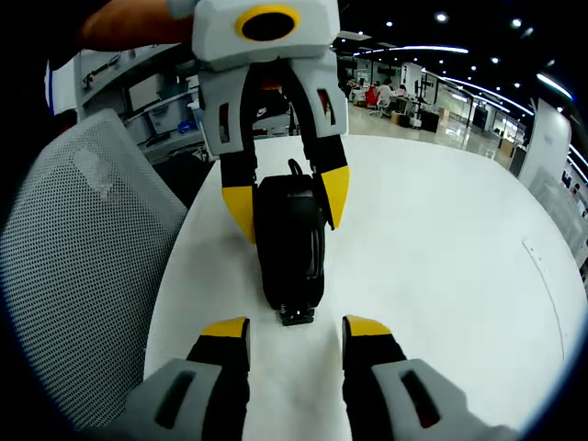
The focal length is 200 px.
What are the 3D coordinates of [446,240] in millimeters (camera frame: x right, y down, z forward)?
(193, 17, 197)

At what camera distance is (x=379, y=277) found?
0.17 metres

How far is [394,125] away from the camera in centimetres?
347.8

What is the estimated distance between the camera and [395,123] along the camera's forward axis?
3560mm

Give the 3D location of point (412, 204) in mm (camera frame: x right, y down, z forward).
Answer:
(170, -34, 249)

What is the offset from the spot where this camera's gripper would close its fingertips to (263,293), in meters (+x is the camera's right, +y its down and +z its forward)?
(-0.034, -0.004, 0.035)

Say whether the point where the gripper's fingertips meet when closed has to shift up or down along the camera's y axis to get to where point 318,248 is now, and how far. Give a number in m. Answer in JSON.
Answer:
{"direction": "up", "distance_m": 0.049}

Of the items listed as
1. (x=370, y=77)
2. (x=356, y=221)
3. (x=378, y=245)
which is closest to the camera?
(x=378, y=245)

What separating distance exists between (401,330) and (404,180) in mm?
262

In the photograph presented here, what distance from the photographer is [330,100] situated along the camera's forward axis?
0.11 meters

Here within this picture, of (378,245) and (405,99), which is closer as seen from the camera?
(378,245)

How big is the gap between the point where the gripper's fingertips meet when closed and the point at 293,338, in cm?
2.5

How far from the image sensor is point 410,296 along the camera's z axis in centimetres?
15.0

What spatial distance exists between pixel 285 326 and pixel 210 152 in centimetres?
13.7

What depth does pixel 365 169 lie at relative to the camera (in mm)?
325

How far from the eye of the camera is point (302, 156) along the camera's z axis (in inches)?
14.46

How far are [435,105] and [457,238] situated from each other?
19.490 ft

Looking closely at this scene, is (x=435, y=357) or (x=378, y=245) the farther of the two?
(x=378, y=245)

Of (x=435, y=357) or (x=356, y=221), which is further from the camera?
(x=356, y=221)

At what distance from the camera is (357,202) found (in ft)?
0.83

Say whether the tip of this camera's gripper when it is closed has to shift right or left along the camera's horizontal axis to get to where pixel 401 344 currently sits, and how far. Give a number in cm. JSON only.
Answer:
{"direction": "right", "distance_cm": 7.9}

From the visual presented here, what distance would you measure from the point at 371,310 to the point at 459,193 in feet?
1.06

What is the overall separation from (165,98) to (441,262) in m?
1.49

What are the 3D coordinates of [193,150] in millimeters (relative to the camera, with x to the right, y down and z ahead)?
(-573, -424, 899)

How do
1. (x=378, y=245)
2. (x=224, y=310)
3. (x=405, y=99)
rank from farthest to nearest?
1. (x=405, y=99)
2. (x=378, y=245)
3. (x=224, y=310)

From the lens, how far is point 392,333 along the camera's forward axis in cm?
12.7

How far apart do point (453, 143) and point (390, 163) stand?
4.64 metres
